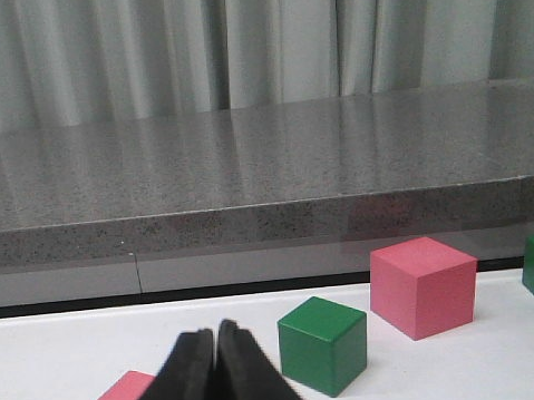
Ignore everything else; how wide is the green cube @ (x=322, y=333) in inches? Answer: 2.6
Camera-to-pink cube @ (x=421, y=277) range in inches? Answer: 17.2
Guess how far the green cube @ (x=322, y=333) is from the lens. Answer in inches. Answer: 15.5
